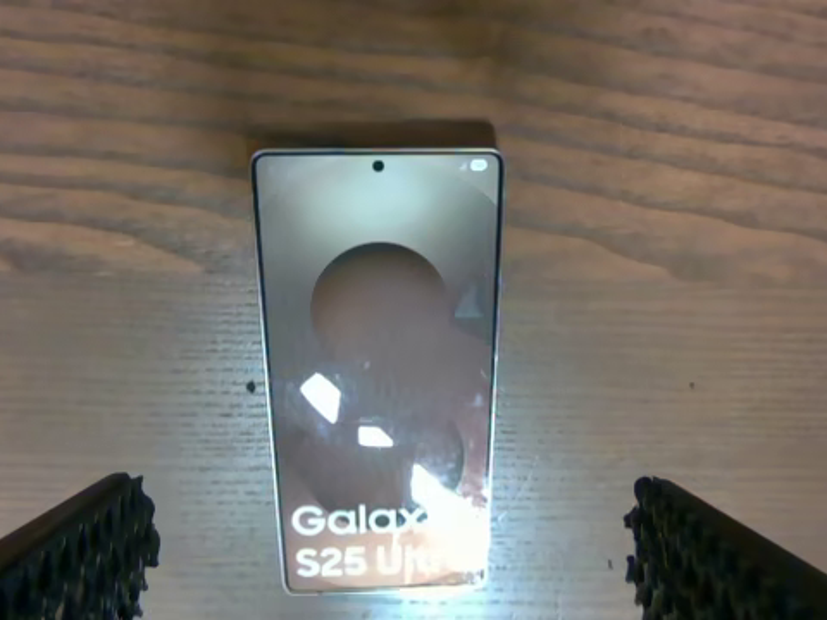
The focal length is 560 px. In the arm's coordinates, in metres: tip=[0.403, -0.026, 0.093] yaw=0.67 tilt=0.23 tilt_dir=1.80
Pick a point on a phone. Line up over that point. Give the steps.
Phone: at (373, 345)
Going straight down, the gripper lands at: (373, 341)
Error right in the picture ~ 0.000 m
Error up in the picture ~ -0.001 m
Picture right, in the arm's axes = (cos(yaw), sin(yaw)) = (cos(0.67), sin(0.67)) = (0.784, 0.621)
Picture up, in the arm's axes = (-sin(yaw), cos(yaw)) = (-0.621, 0.784)
Move = error right * picture right + error up * picture up = 0.000 * (0.784, 0.621) + (-0.001) * (-0.621, 0.784) = (0.001, -0.001) m
Target = tip + move = (0.403, -0.026) + (0.001, -0.001) = (0.404, -0.027) m
Length of the move = sqrt(0.001**2 + (-0.001)**2) = 0.001 m
Lined up to begin with (within 0.02 m)? 0.001 < 0.02, so yes
